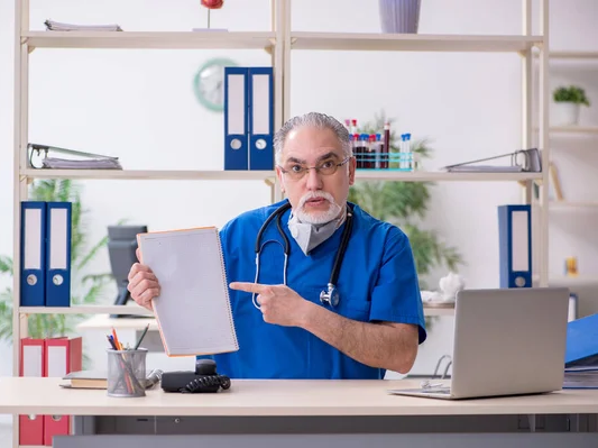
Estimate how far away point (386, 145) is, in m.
3.207
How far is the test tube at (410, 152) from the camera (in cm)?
321.1
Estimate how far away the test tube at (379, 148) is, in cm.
319.5
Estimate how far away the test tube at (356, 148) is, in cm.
320.5
